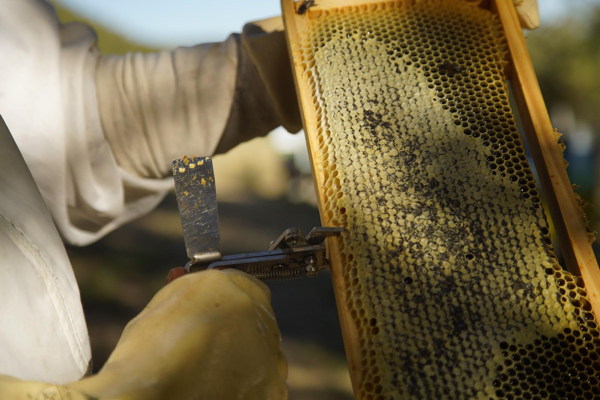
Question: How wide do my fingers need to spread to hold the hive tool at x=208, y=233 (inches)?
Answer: 2.7

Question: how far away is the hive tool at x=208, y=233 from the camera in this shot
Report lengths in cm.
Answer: 47.6

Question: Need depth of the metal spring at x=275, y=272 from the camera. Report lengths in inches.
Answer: 19.6

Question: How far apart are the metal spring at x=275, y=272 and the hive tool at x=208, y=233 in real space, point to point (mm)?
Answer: 52

